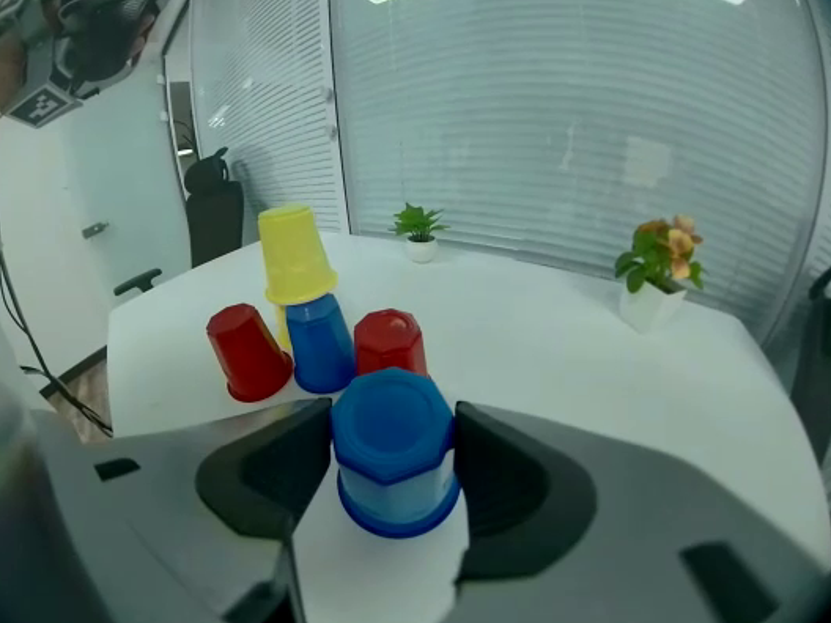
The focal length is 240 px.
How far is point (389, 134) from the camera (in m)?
0.474
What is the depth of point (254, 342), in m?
0.187
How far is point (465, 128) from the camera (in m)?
0.392
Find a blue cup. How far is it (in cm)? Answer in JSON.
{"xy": [392, 447], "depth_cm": 7.5}
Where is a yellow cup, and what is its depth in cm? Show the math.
Position in the image: (291, 255)
Edge pixels: (282, 207), (305, 300)
Size in pixels = √((305 − 282)² + (300 − 207)²) = 96 px
Physical size ≈ 7.9 cm
Depth = focal length × physical size / size in pixels = 240 × 7.9 / 96 = 19.8 cm
